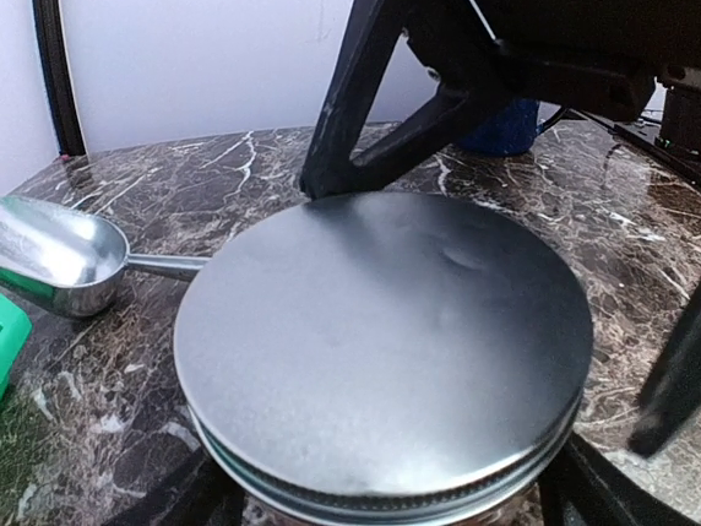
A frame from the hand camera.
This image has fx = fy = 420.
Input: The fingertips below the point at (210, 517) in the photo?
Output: No
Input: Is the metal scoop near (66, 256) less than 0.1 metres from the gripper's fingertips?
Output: No
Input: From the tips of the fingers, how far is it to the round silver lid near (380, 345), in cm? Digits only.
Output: 4.1
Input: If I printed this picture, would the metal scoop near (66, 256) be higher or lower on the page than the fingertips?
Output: Higher
